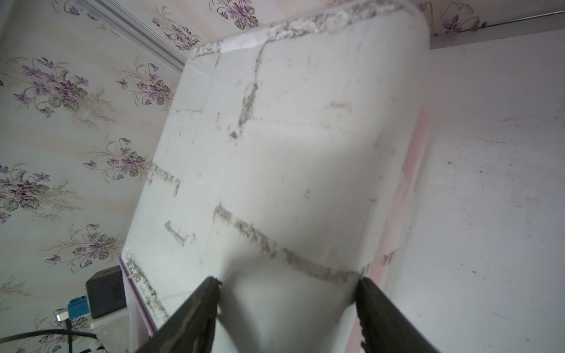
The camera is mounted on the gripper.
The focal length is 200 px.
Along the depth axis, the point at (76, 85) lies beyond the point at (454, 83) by 21 centimeters.
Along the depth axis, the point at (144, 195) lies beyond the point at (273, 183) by 9 centimeters.
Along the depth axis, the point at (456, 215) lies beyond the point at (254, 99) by 12 centimeters.
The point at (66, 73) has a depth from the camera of 45 centimeters.
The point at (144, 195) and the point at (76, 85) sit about 51 centimeters from each other.
